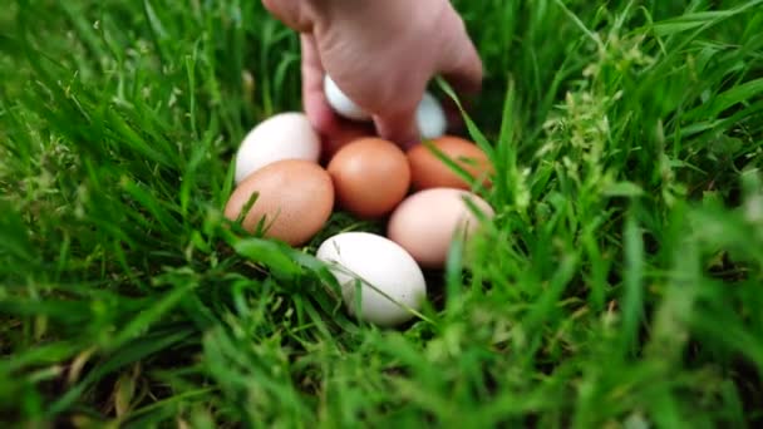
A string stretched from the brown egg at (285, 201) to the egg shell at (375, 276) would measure 5.9 cm.
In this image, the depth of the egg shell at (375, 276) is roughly 49.2 cm.
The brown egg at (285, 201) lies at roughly 50.2 cm from the camera.
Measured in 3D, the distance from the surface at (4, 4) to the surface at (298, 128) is 18.0 cm.
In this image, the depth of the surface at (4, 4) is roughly 57.0 cm.
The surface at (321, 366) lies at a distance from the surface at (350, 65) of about 14.7 cm.
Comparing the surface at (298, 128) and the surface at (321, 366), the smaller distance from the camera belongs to the surface at (321, 366).
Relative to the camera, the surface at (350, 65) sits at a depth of 49.7 cm.
